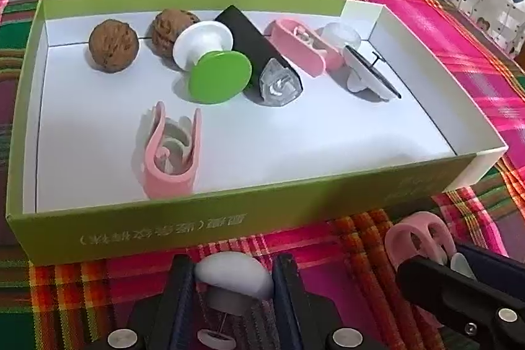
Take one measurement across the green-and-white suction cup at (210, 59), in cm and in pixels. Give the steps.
Real size ~ 4.4 cm
Edge pixels: (193, 25), (230, 98)
Size in the image = sqrt((230 - 193)**2 + (98 - 25)**2) = 82 px
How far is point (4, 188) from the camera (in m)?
0.146
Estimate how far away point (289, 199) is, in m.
0.138
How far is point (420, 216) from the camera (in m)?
0.137
